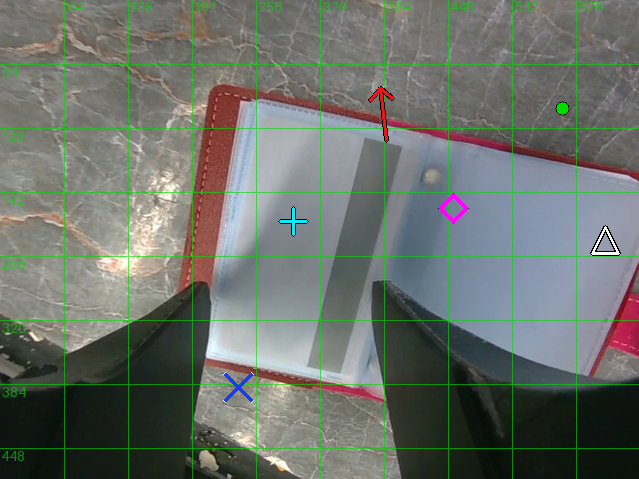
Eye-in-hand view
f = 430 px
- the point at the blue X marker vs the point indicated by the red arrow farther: The point at the blue X marker
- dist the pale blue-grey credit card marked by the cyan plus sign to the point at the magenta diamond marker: 0.056 meters
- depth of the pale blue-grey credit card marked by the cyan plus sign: 0.155 meters
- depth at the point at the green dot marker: 0.149 meters
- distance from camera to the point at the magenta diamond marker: 0.150 meters
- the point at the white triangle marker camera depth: 0.154 meters
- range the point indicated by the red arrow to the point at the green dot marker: 0.061 meters
